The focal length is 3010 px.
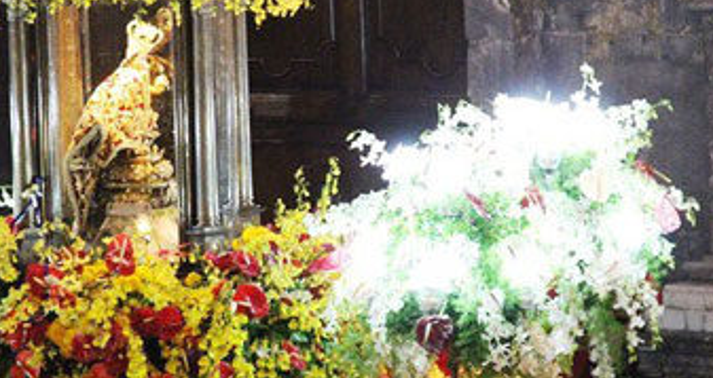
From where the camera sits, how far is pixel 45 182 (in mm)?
10486

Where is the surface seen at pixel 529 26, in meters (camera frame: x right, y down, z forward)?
(0.70, -0.66, 12.14)

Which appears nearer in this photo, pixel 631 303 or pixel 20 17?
pixel 631 303

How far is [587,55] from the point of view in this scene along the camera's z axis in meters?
12.0

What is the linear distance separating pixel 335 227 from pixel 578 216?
0.76m

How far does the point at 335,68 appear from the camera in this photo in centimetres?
1362

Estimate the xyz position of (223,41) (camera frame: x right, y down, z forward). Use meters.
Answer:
(-0.46, -0.52, 10.47)

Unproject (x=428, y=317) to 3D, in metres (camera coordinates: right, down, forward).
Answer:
(0.21, 0.37, 8.63)

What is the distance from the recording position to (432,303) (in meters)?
8.70

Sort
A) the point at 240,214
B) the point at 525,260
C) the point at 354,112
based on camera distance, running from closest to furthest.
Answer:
the point at 525,260
the point at 240,214
the point at 354,112

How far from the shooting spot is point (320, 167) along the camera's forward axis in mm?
13611

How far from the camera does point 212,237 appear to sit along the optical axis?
1037 cm

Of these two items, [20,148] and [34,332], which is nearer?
[34,332]

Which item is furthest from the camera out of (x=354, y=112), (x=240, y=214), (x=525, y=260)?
(x=354, y=112)

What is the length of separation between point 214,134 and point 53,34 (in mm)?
685

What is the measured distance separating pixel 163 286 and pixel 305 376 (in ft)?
1.66

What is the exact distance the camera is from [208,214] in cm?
1038

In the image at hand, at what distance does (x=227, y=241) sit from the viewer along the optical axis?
1030cm

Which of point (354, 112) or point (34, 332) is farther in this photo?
point (354, 112)

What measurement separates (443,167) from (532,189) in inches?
10.7

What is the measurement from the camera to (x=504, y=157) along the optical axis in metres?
9.02

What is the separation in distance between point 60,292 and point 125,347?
257mm

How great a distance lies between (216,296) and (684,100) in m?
3.31
